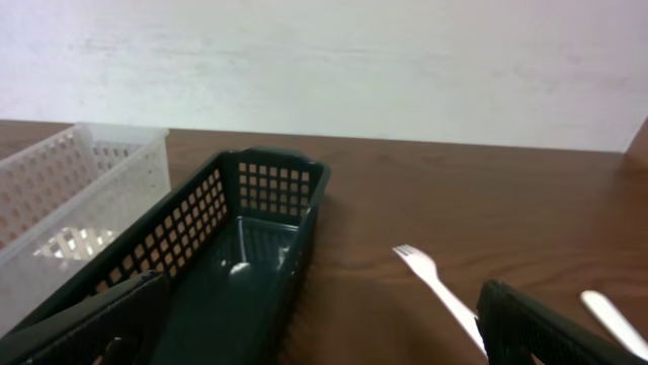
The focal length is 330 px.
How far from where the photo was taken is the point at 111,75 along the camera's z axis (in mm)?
565

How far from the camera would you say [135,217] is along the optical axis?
0.37 metres

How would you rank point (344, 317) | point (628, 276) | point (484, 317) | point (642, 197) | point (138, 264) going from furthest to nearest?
point (642, 197)
point (628, 276)
point (344, 317)
point (138, 264)
point (484, 317)

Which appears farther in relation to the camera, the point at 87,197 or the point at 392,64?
the point at 392,64

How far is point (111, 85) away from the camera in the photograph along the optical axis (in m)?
0.57

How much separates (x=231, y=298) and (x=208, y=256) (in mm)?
62

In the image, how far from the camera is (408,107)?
57.8cm

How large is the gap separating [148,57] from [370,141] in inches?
16.03

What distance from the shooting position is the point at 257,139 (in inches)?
23.40

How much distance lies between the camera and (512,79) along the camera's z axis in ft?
1.79

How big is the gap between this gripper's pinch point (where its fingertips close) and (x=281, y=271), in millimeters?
139

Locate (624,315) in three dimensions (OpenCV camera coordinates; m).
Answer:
(0.275, 0.122, 0.296)

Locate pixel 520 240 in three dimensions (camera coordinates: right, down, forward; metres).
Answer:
(0.233, 0.070, 0.381)

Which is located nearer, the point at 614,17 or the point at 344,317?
the point at 344,317

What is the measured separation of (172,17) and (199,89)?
116 mm

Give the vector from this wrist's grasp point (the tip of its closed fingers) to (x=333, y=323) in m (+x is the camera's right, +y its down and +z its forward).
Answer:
(0.011, 0.087, 0.185)

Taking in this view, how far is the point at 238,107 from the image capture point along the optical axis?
0.59 m

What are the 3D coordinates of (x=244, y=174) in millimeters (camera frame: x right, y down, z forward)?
(-85, -7, 368)

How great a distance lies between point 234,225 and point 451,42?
1.416 ft

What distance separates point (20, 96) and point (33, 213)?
14.91 inches

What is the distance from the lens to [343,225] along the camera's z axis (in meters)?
0.40

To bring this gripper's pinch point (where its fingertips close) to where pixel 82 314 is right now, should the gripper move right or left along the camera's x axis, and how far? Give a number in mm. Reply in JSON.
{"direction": "left", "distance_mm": 51}

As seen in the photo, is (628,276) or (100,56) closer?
(628,276)

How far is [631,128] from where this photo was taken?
1.917 ft

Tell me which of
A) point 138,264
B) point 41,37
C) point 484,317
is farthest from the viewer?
point 41,37

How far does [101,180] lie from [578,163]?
0.70 meters

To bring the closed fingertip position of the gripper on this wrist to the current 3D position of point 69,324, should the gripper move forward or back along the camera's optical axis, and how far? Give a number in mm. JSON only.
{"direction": "back", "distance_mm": 29}
